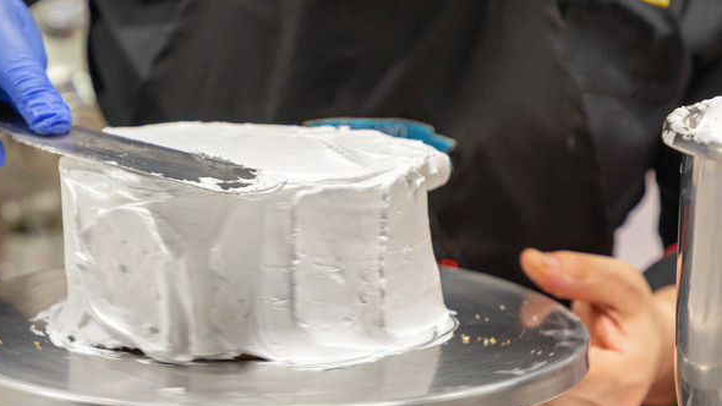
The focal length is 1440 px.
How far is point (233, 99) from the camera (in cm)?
88.0
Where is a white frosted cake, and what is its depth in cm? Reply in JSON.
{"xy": [255, 251], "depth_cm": 64.0}
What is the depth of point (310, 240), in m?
0.642
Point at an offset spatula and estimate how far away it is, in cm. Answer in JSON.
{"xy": [136, 155], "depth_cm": 63.8}
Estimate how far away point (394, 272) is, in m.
0.661
